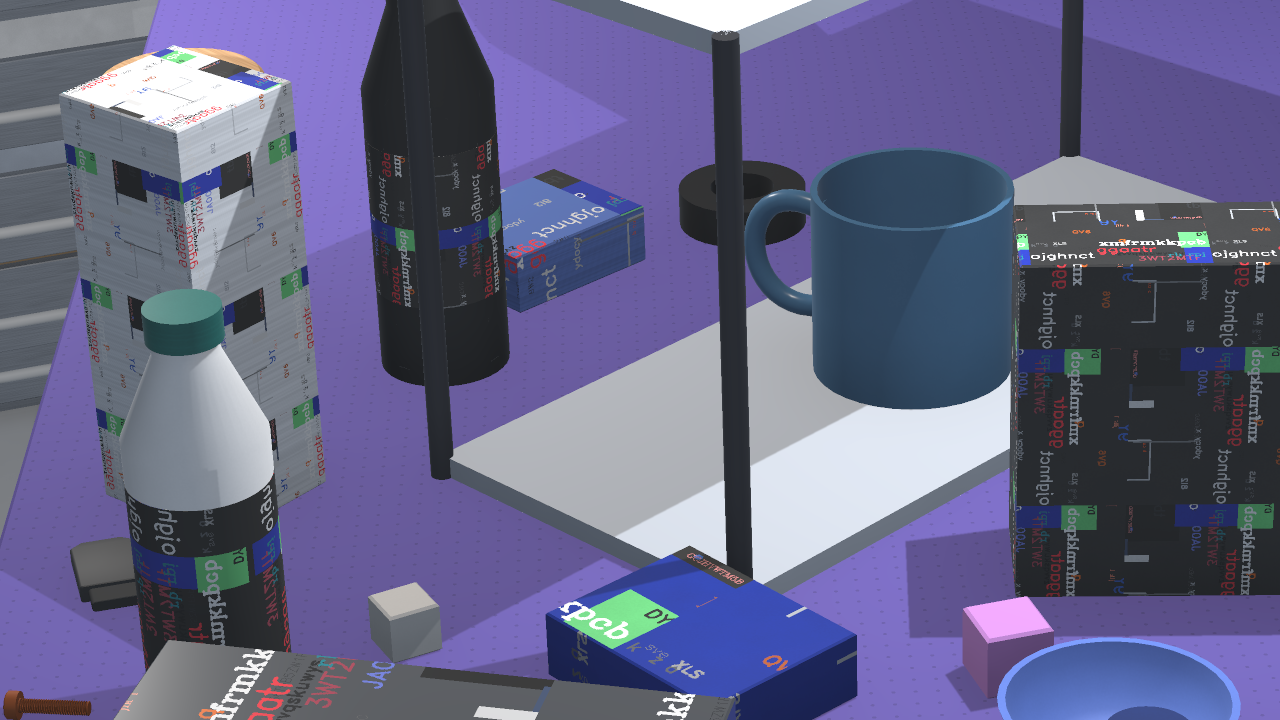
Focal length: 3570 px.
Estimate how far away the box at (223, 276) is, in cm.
150.1
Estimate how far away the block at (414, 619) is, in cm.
145.8
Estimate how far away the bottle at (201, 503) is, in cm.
137.0
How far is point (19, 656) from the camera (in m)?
1.44
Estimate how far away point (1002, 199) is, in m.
1.60
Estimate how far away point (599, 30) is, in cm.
202.9
